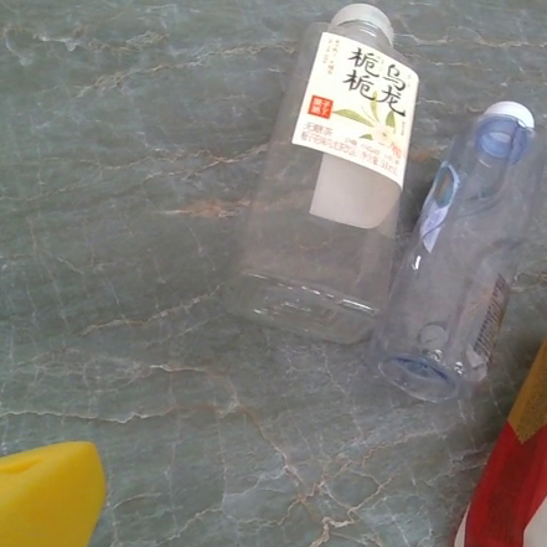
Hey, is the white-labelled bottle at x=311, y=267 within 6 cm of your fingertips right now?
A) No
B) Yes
A)

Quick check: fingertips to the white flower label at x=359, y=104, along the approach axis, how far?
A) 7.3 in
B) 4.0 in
A)

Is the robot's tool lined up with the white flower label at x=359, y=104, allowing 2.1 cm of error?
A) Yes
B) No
B)

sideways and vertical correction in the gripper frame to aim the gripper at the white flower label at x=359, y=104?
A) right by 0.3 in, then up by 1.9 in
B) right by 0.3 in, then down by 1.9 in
A)

